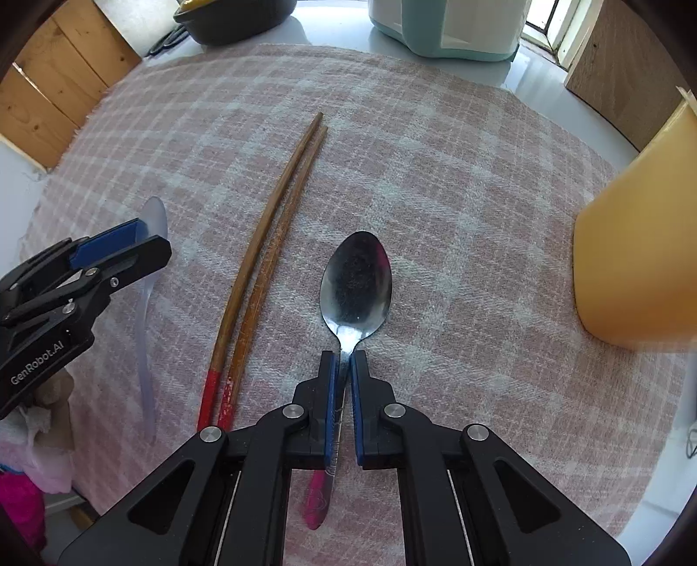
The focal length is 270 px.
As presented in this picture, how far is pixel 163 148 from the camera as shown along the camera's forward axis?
0.166 metres

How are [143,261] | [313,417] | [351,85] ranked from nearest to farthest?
[313,417], [143,261], [351,85]

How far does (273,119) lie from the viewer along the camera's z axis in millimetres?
159

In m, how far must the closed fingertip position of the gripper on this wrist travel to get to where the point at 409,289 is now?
0.048

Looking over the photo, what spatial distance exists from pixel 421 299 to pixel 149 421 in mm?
186

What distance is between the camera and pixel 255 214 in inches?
5.71

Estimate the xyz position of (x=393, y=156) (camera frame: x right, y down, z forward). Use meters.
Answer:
(0.030, -0.080, 0.146)

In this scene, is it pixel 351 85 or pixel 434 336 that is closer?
pixel 434 336

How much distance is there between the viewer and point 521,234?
0.131 meters

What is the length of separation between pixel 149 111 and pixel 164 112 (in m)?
0.038

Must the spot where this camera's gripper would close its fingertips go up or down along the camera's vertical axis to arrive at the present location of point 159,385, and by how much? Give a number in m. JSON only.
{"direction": "down", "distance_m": 0.023}

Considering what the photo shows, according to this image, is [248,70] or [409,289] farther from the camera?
[248,70]

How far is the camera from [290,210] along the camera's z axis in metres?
0.141

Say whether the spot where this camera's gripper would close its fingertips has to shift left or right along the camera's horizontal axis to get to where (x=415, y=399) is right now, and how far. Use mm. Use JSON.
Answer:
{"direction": "right", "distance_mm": 34}

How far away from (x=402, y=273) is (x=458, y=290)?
0.030 metres

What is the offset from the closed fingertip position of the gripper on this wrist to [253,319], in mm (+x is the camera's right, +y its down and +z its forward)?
(-47, -21, 1)

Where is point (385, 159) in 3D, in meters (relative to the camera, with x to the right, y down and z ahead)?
(0.025, -0.078, 0.146)

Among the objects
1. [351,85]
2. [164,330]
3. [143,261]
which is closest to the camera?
[143,261]

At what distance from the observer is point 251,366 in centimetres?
12.9

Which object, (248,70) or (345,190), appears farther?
(248,70)

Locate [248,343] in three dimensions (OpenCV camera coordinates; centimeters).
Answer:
(-4.9, 2.7, 12.8)

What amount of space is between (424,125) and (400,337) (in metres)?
0.137

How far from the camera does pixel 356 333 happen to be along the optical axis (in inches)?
4.90

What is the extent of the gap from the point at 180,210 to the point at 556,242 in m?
0.247

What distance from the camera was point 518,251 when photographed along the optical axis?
129mm

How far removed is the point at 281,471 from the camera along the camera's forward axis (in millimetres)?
54

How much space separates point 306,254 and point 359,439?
0.095 m
